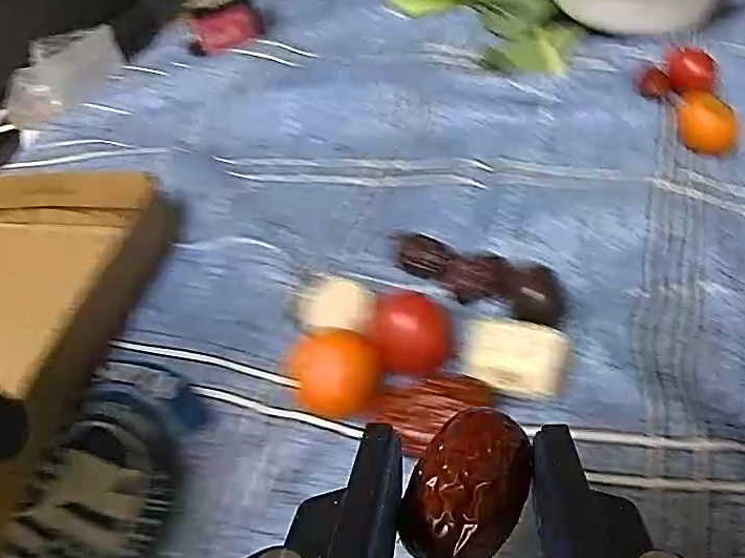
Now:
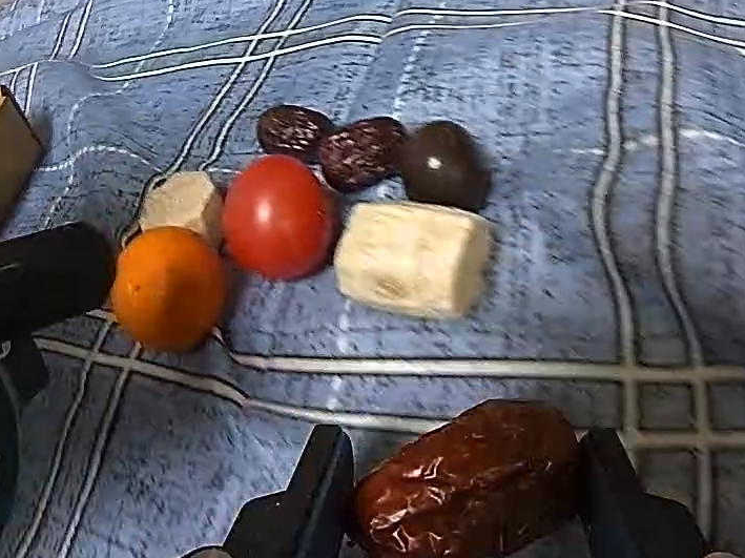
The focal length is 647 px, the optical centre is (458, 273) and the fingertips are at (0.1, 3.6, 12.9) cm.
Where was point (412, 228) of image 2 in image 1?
[517, 339]
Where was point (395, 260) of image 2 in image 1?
[505, 359]
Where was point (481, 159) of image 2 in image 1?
[562, 292]
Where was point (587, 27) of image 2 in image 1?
[637, 196]
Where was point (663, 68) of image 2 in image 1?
[690, 234]
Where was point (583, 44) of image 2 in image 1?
[634, 209]
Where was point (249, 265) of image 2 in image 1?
[399, 355]
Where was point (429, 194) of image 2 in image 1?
[526, 315]
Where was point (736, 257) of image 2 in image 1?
[726, 372]
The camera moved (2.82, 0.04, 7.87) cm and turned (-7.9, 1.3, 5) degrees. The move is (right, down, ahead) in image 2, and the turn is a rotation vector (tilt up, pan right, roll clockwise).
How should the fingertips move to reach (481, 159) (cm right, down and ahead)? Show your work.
Match in image 1: (562, 292)
Lens distortion: small
With the camera's turn undone = (562, 292) rotated by (7.9, -1.3, -5) degrees = (545, 194)
Disparity in x = 545 - 481 = 64 px
Pixels from centre = 545 - 458 = 87 px
Depth = (focal length * move right - pixels from centre * move ahead) / disparity = (647 * 2.82 - 87 * 7.87) / 64 = (1824.54 - 684.69) / 64 = 1139.85 / 64 = 17.8 cm
Right of the camera = (x - centre x) * depth / focal length = (481 - 458) * 17.8 / 647 = 0.6 cm
Down from the camera = (y - centre y) * depth / focal length = (159 - 273) * 17.8 / 647 = -3.1 cm
From the fingertips = (right, down, depth) - fingertips = (0.6, -3.1, 17.8) - (0.1, 3.6, 12.9) = (0.5, -6.7, 4.9) cm
Is that point where the fingertips would close? no
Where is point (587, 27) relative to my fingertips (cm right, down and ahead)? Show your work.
Match in image 1: (637, 196)
Lens distortion: too large to triangulate
Estimated depth ≈ 19.8 cm
Right of the camera ≈ 4.2 cm
Down from the camera ≈ -8.0 cm
From the fingertips = (right, down, depth) - fingertips = (4.2, -8.0, 19.8) - (0.1, 3.6, 12.9) = (4.1, -11.6, 6.9) cm
Is that point where the fingertips would close? no
